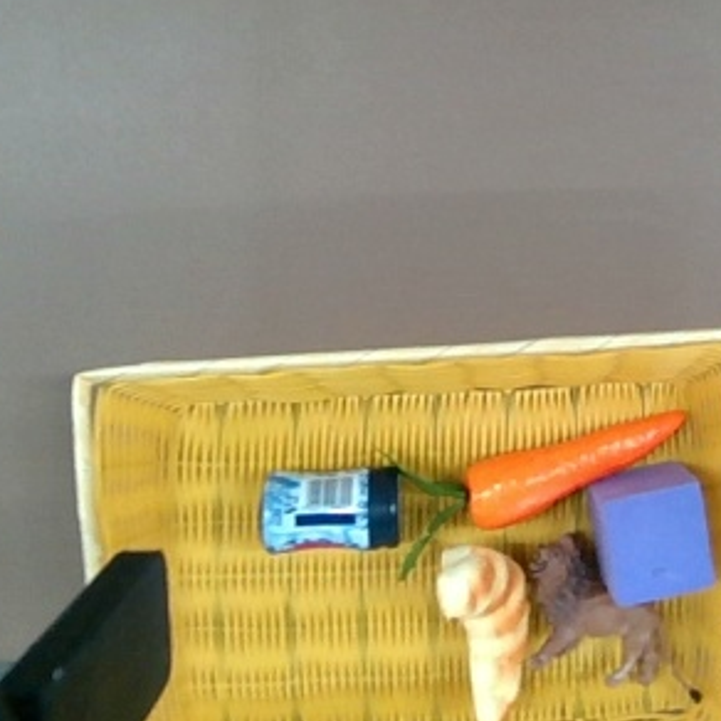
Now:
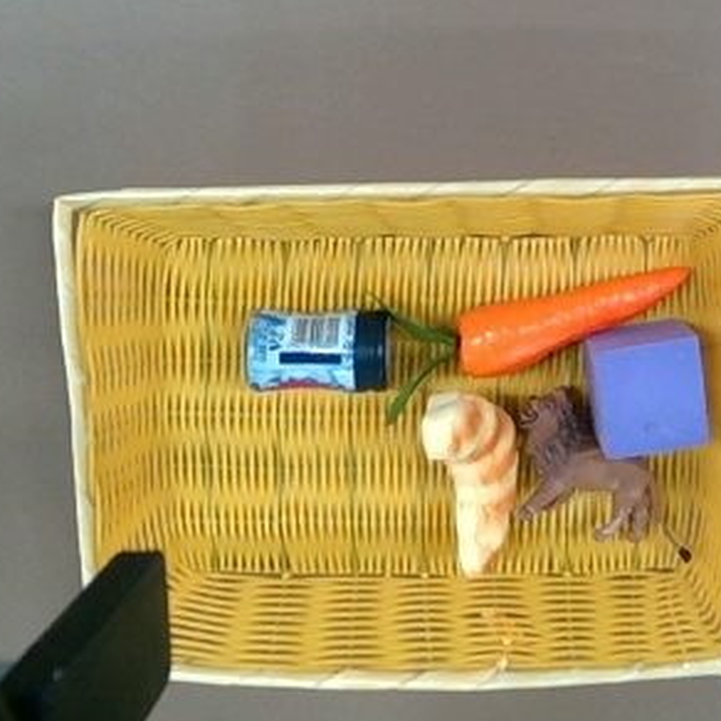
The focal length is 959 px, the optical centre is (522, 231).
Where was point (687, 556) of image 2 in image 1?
[698, 697]
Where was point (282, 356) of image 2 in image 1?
[298, 519]
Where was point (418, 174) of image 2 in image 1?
[422, 332]
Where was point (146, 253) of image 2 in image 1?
[160, 420]
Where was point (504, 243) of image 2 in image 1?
[507, 395]
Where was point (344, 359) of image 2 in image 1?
[358, 518]
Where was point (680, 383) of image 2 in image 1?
[684, 528]
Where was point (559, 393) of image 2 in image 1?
[566, 540]
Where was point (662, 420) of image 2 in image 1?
[669, 565]
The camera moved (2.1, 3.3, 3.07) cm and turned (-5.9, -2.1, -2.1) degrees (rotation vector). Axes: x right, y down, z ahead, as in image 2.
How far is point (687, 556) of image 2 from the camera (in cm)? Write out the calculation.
In image 1: (698, 697)
Lens distortion: small
With the camera's turn undone = (698, 697) rotated by (5.9, 2.1, 2.1) degrees = (711, 590)
Disparity in y = 590 - 556 = 34 px
Pixels from centre = 590 - 231 = 359 px
Depth = (focal length * move down - pixels from centre * move ahead) / disparity = (959 * 3.3 - 359 * 3.07) / 34 = (3164.7 - 1102.13) / 34 = 2062.57 / 34 = 60.7 cm
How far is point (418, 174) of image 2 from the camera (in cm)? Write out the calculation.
In image 1: (422, 332)
Lens distortion: small
With the camera's turn undone = (422, 332) rotated by (5.9, 2.1, 2.1) degrees = (456, 230)
Disparity in y = 230 - 174 = 56 px
Pixels from centre = 230 - 231 = -1 px
Depth = (focal length * move down - pixels from centre * move ahead) / disparity = (959 * 3.3 - (-1) * 3.07) / 56 = (3164.7 - (-3.07)) / 56 = 3167.77 / 56 = 56.6 cm
